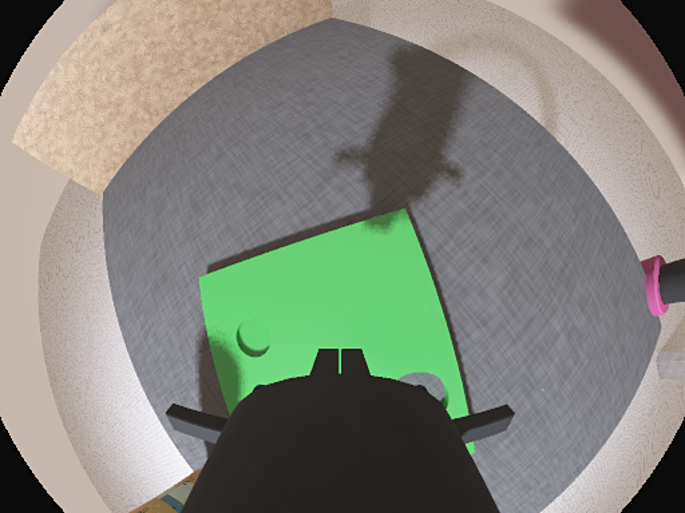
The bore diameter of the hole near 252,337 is 3.3 centimeters.
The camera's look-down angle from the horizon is 74 deg.
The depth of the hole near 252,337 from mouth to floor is 0.5 centimeters.
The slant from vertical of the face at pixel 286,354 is 90 deg.
